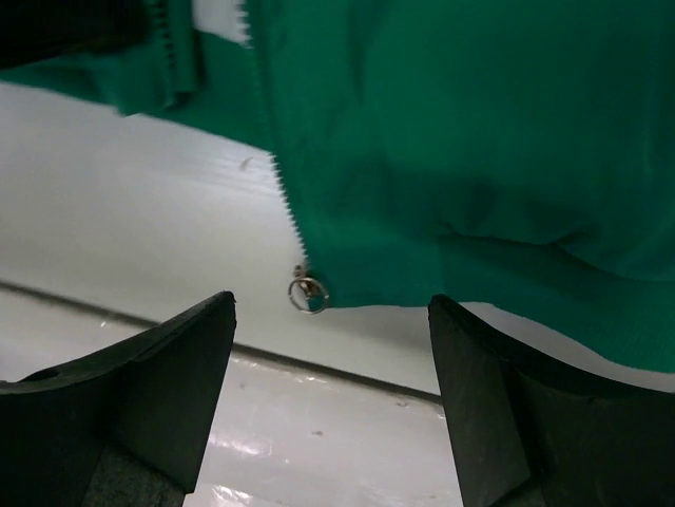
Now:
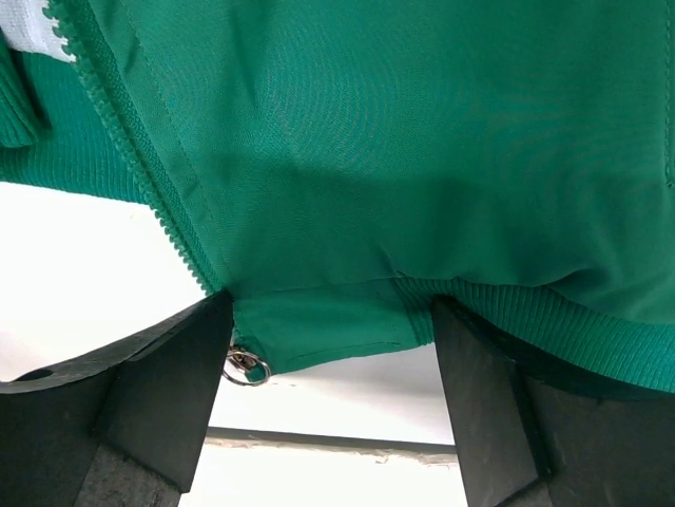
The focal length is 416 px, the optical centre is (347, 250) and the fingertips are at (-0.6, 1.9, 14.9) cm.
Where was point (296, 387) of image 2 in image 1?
[342, 324]
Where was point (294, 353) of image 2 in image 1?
[351, 290]
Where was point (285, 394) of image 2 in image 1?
[332, 329]
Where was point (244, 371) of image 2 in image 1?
[308, 298]
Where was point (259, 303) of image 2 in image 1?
[334, 245]
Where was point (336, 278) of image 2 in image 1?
[396, 234]
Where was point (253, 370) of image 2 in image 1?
[314, 299]
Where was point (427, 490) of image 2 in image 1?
[437, 441]
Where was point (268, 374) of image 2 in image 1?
[324, 306]
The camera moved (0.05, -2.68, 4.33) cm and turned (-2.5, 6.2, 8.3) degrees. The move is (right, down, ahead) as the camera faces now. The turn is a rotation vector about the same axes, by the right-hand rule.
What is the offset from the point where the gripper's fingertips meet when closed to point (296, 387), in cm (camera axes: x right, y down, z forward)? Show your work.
Match in image 1: (342, 324)
Lens distortion: small
With the camera's turn undone = (342, 324) rotated by (2.5, -6.2, -8.3) degrees = (307, 309)
Disparity in y = 309 - 387 = -78 px
Pixels from centre = 309 - 250 = 59 px
Depth = (focal length · move down - pixels from centre · move ahead) / disparity = (416 · (-2.68) - 59 · 4.33) / (-78) = (-1114.88 - 255.47) / (-78) = -1370.35 / (-78) = 17.6 cm
Right of the camera = (x - centre x) · depth / focal length = (296 - 347) · 17.6 / 416 = -2.2 cm
Down from the camera = (y - centre y) · depth / focal length = (387 - 250) · 17.6 / 416 = 5.8 cm
Offset = (right, down, depth) - fingertips = (-2.2, 5.8, 17.6) - (-0.6, 1.9, 14.9) = (-1.6, 3.9, 2.7) cm
Would the fingertips close on that exact spot? no
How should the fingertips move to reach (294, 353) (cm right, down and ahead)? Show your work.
Match in image 1: (351, 290)
Lens distortion: small
With the camera's turn undone = (351, 290) rotated by (2.5, -6.2, -8.3) degrees = (311, 274)
Disparity in y = 274 - 353 = -79 px
Pixels from centre = 274 - 250 = 24 px
Depth = (focal length · move down - pixels from centre · move ahead) / disparity = (416 · (-2.68) - 24 · 4.33) / (-79) = (-1114.88 - 103.92) / (-79) = -1218.8 / (-79) = 15.4 cm
Right of the camera = (x - centre x) · depth / focal length = (294 - 347) · 15.4 / 416 = -2.0 cm
Down from the camera = (y - centre y) · depth / focal length = (353 - 250) · 15.4 / 416 = 3.8 cm
Offset = (right, down, depth) - fingertips = (-2.0, 3.8, 15.4) - (-0.6, 1.9, 14.9) = (-1.4, 1.9, 0.5) cm
Would the fingertips close on that exact spot? maybe
